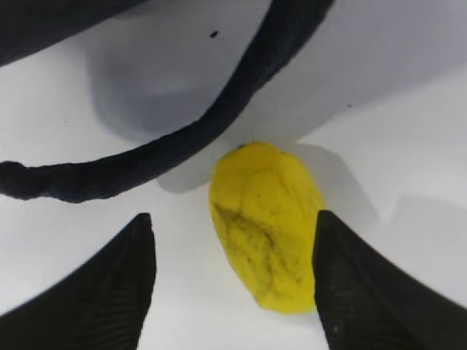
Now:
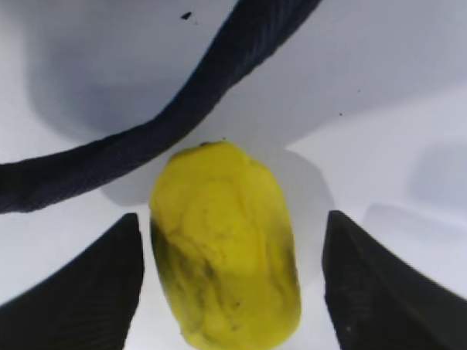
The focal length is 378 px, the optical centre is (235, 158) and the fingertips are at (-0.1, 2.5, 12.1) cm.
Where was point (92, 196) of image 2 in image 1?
[150, 187]
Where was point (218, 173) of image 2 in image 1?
[260, 166]
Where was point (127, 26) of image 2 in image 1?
[166, 47]
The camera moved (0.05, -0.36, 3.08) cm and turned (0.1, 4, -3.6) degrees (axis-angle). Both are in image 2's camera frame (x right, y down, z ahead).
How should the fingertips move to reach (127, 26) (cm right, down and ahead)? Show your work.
In image 1: (166, 47)
Lens distortion: small
Without the rotation = (166, 47) rotated by (-0.1, -4, 3.6) degrees = (146, 41)
Parallax in x = 146 - 127 = 19 px
Pixels from centre = 146 - 235 = -89 px
Depth = (focal length × move right - pixels from centre × move ahead) / parallax = (378 × 0.05 - (-89) × 3.08) / 19 = (18.9 - (-274.12)) / 19 = 293.02 / 19 = 15.4 cm
Right of the camera = (x - centre x) × depth / focal length = (127 - 235) × 15.4 / 378 = -4.4 cm
Down from the camera = (y - centre y) × depth / focal length = (26 - 158) × 15.4 / 378 = -5.4 cm
From the fingertips = (right, down, depth) - fingertips = (-4.4, -5.4, 15.4) - (-0.1, 2.5, 12.1) = (-4.3, -7.9, 3.3) cm
Between the fingers? no
